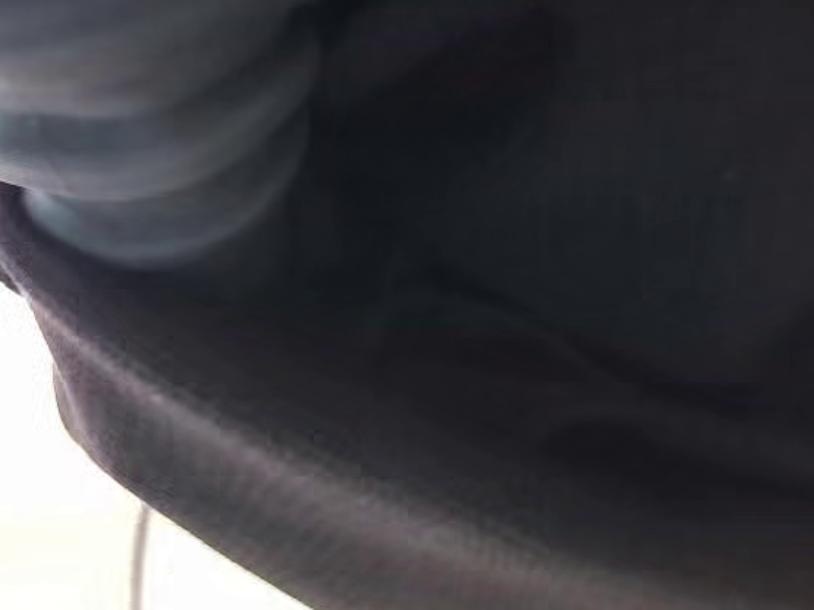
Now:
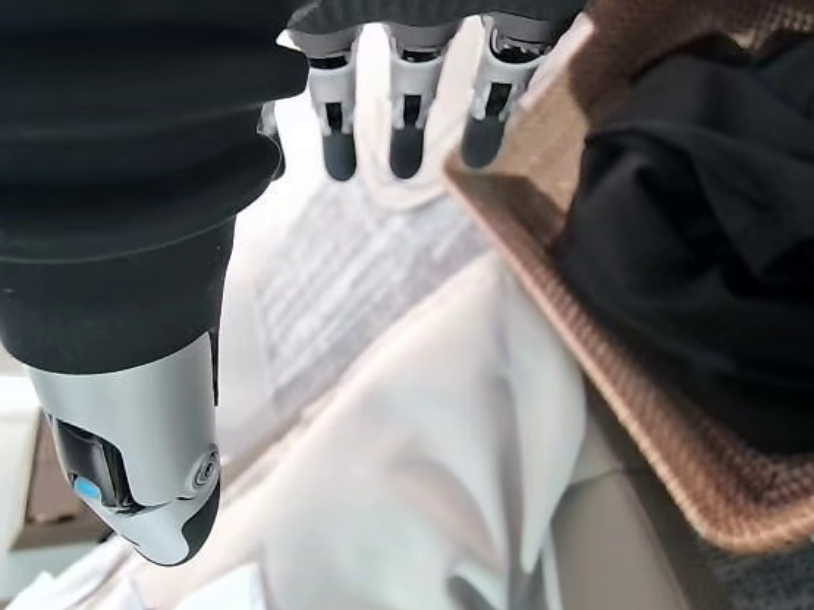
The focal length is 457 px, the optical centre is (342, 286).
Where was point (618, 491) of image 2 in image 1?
out of view
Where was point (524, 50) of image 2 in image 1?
moved
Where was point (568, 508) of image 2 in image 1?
out of view
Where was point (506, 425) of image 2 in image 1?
out of view
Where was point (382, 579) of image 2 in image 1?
out of view
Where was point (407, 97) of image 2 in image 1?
moved
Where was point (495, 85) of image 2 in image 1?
moved
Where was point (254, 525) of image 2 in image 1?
out of view
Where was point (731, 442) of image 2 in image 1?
out of view
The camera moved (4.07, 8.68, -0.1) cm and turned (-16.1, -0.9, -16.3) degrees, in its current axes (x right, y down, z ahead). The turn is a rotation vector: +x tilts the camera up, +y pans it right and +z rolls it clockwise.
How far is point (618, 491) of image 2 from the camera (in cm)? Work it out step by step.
In image 1: out of view, so can't triangulate
Depth: about 31.4 cm
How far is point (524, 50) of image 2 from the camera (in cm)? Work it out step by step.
In image 1: it moved, so can't triangulate
Depth: about 12.7 cm
